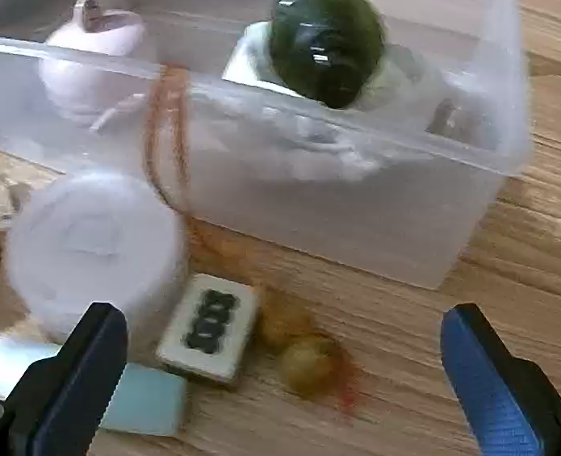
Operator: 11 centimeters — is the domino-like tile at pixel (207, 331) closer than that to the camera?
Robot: no
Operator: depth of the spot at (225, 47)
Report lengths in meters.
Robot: roughly 0.280 meters
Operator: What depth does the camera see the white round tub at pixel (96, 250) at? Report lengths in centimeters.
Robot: roughly 15.8 centimeters
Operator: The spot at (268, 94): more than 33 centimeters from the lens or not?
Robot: no
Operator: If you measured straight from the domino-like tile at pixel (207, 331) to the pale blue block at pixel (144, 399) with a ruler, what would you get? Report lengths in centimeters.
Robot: roughly 3.0 centimeters
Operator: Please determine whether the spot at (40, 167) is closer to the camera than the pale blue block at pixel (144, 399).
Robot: no
